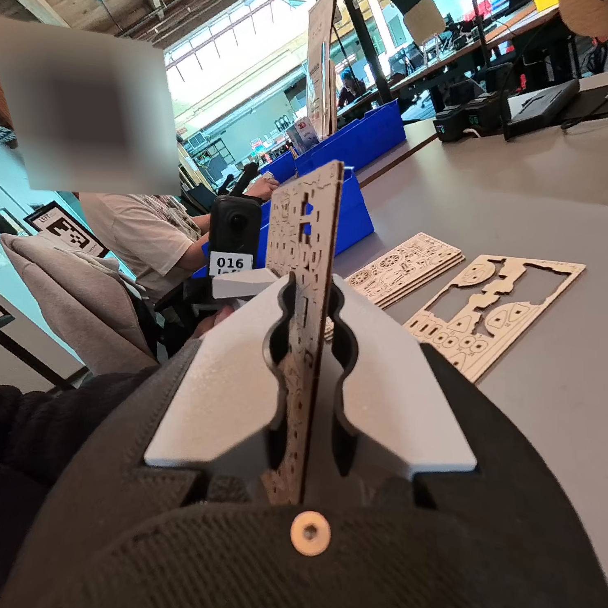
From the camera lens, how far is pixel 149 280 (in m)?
1.094

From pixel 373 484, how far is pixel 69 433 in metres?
0.379

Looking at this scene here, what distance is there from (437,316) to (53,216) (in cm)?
181.8

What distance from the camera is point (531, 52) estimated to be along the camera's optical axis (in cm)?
172.5

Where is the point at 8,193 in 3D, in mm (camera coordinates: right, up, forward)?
(-3825, 1436, 4414)

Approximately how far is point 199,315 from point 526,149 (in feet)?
3.146

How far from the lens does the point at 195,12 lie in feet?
16.280

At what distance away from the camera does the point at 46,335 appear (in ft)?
11.626

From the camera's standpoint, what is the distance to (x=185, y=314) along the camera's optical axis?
1.100 metres

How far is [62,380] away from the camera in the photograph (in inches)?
37.05

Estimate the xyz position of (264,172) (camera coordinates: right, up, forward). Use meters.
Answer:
(-0.176, 0.609, 1.539)

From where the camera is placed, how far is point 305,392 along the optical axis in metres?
0.131

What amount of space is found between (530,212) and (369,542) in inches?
15.27

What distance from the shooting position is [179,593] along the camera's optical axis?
44mm

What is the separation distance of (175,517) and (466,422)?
0.192 feet

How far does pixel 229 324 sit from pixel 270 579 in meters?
0.067

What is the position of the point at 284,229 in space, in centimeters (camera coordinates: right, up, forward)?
(-0.9, 3.9, 17.1)

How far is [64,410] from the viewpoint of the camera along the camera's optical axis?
0.354m
